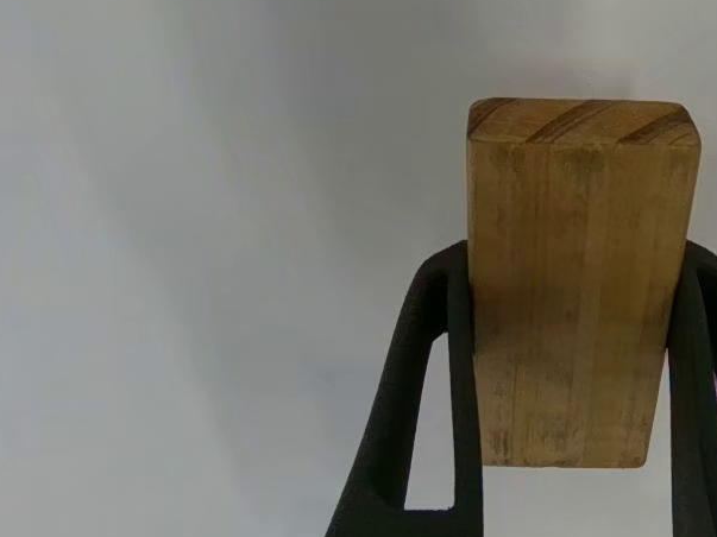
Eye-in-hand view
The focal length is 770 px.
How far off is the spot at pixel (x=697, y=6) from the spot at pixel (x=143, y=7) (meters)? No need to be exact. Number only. 0.11
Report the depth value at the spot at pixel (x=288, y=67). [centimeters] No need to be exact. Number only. 17
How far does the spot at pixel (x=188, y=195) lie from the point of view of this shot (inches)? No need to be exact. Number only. 7
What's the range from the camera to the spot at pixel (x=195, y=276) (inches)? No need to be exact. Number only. 8
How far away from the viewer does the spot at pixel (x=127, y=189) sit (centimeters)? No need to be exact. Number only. 19
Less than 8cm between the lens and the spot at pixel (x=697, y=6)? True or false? false
